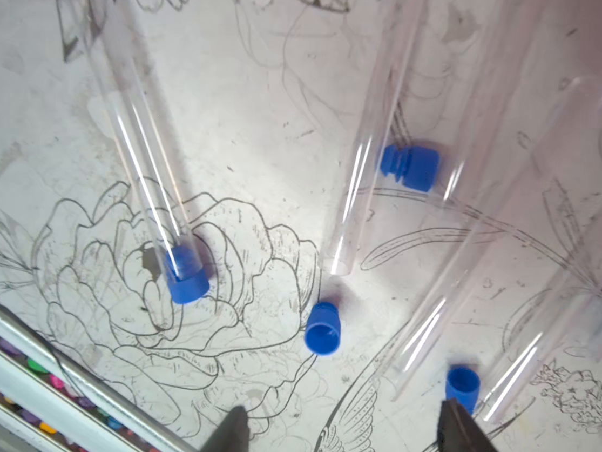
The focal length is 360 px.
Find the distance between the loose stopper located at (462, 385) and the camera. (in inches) 6.5 in
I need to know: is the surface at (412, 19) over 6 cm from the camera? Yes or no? yes
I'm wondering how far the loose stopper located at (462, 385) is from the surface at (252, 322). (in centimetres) 10.4 cm
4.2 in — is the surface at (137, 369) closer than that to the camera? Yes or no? no
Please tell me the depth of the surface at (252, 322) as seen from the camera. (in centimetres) 17.9 cm
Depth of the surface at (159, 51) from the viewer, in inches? 5.6 in
